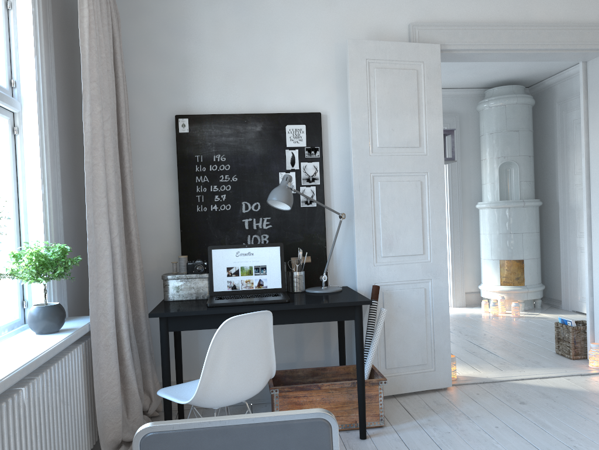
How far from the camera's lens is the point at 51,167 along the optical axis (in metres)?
2.53

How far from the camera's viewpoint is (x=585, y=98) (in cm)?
399

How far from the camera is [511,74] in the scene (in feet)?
19.9

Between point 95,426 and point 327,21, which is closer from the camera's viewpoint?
point 95,426

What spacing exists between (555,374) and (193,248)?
2744mm

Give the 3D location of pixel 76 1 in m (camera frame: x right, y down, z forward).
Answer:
(-1.35, -1.40, 3.13)

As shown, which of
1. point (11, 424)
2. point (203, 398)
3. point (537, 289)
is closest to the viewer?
point (11, 424)

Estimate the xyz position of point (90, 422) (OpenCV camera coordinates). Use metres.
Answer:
(-1.04, 0.93, 2.58)

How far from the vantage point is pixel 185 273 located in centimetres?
313

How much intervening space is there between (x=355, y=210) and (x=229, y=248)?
87 centimetres

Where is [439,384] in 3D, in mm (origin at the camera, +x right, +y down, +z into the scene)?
(952, 1015, 3526)

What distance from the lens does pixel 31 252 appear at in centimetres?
218

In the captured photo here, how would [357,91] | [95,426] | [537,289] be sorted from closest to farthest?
1. [95,426]
2. [357,91]
3. [537,289]

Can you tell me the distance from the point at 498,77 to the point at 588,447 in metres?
4.71

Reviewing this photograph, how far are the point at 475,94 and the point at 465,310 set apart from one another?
2.78 metres

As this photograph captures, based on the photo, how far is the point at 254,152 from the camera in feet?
11.1

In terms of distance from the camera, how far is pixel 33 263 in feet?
7.18

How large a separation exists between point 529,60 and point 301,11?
5.74 ft

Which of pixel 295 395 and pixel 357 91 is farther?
pixel 357 91

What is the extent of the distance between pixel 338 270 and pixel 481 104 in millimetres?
3994

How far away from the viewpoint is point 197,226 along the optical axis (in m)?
3.36

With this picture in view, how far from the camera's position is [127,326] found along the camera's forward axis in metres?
2.84

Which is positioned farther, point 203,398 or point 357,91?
point 357,91
